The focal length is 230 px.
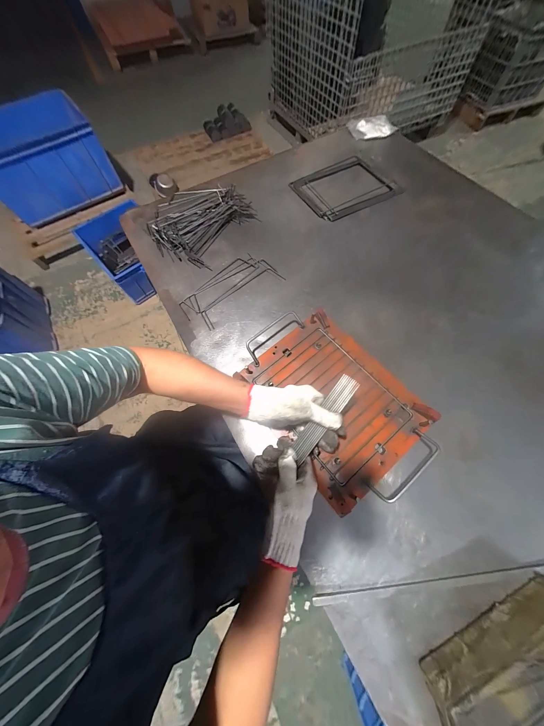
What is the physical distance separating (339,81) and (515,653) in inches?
88.40

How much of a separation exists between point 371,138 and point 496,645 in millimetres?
1206

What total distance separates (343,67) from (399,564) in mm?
2132

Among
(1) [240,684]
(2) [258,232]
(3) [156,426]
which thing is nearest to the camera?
(1) [240,684]

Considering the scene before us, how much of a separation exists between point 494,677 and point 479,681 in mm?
15

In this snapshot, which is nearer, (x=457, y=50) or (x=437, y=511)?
(x=437, y=511)

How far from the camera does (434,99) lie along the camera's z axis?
5.234 feet

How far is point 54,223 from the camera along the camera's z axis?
60.70 inches

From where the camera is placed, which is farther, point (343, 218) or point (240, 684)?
point (343, 218)

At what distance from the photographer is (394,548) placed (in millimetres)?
365

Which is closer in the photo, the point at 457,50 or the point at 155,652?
the point at 155,652

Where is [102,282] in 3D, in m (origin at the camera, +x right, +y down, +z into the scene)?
(-1.070, -0.509, 1.474)

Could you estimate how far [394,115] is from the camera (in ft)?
5.333

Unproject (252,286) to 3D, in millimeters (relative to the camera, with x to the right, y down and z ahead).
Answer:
(-48, -187, 572)

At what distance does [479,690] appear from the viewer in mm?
254

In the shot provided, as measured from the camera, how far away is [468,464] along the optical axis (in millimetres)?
404

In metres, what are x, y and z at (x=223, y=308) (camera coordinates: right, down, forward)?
(-0.113, -0.128, 0.549)

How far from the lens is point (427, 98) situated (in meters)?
1.591

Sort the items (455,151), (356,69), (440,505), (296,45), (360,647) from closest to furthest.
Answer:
(360,647), (440,505), (356,69), (296,45), (455,151)

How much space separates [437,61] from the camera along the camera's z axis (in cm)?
139.9

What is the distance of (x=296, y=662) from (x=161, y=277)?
1317mm

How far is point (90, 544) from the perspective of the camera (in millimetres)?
202

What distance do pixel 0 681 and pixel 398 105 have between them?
2.587 meters
